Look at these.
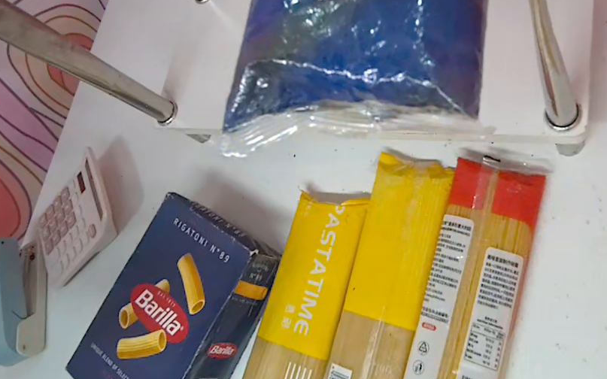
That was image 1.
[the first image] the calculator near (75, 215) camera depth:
30 inches
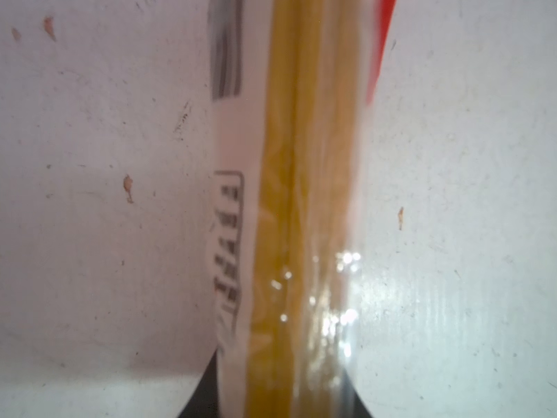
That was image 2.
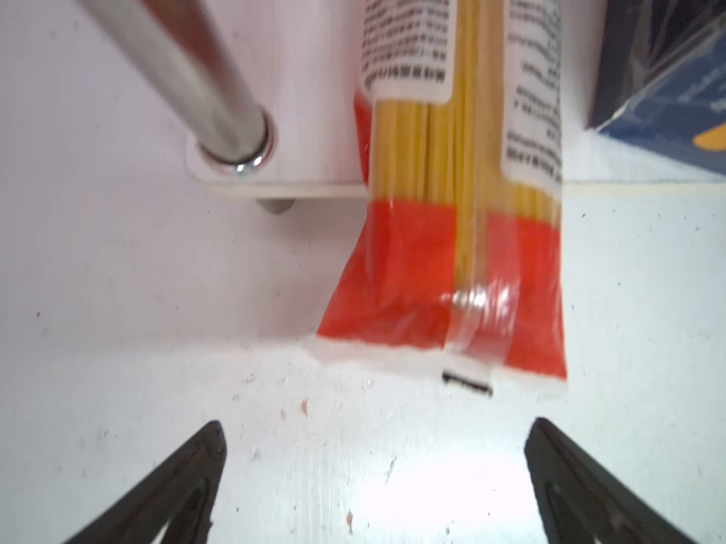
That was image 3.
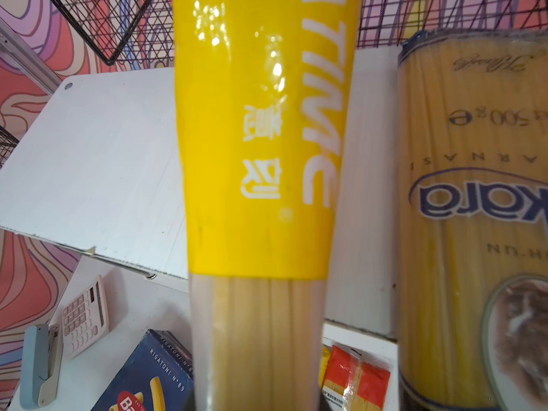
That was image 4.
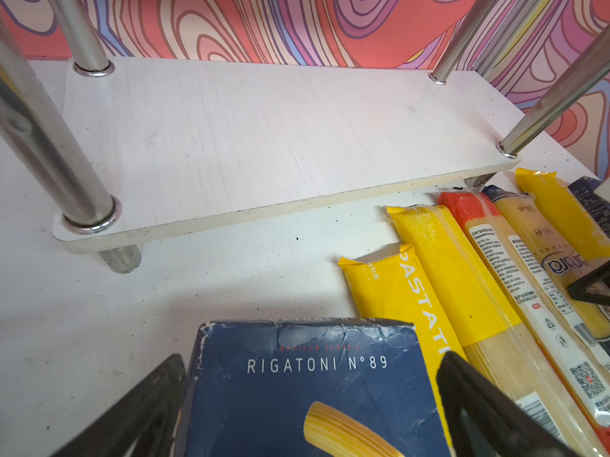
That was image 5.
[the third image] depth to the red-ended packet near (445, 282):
4 inches
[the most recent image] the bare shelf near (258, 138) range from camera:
10 inches
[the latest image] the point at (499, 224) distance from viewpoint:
13 inches
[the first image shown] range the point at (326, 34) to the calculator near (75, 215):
27 inches
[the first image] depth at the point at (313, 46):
6 inches
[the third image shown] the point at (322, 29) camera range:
5 inches
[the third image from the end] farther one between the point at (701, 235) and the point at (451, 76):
The point at (701, 235)
